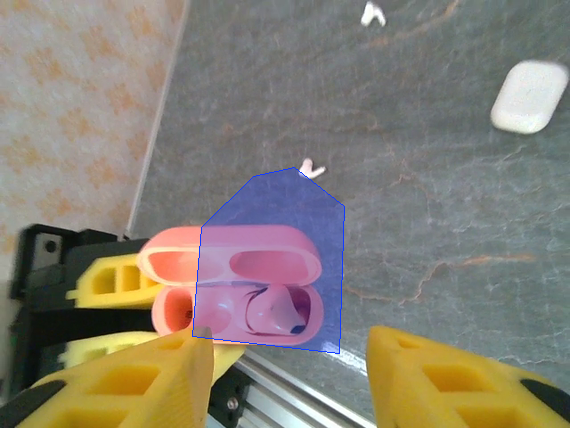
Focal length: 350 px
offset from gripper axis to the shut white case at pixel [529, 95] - 0.203 m to the right, 0.033 m up.
